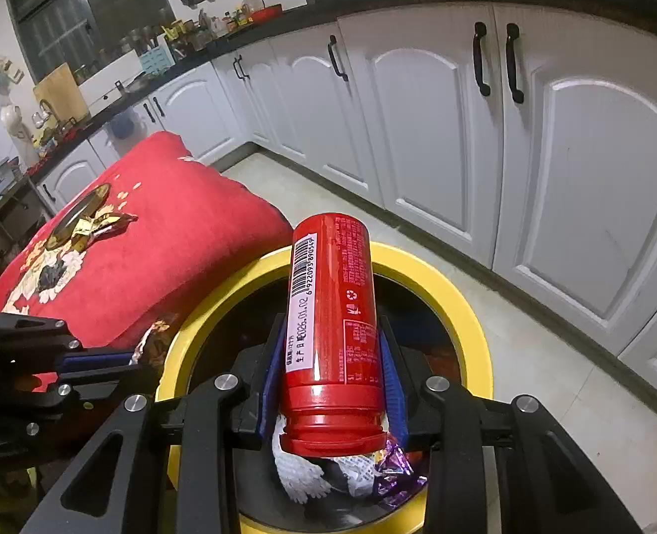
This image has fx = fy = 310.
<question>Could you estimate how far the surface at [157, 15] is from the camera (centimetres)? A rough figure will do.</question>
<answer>134 centimetres.</answer>
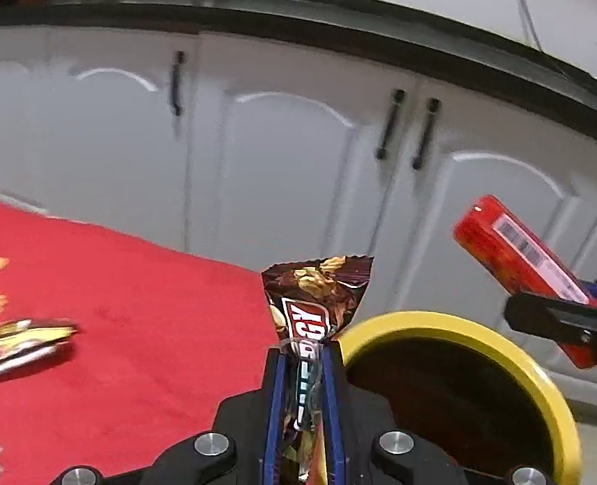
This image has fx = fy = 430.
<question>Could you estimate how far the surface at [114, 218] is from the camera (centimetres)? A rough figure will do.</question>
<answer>98 centimetres.</answer>
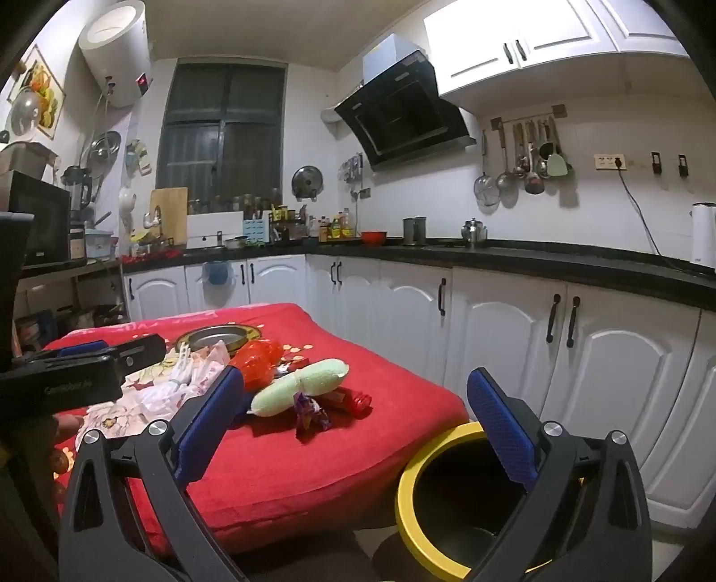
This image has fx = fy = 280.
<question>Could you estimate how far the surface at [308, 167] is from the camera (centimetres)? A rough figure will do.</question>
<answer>227 centimetres.</answer>
